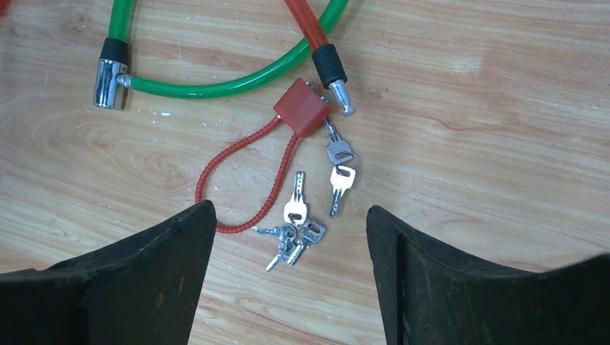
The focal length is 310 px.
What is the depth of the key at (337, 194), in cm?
23.8
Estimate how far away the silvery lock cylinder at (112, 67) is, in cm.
25.6
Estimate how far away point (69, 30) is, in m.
0.283
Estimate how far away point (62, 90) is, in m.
0.285
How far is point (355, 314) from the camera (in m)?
0.235
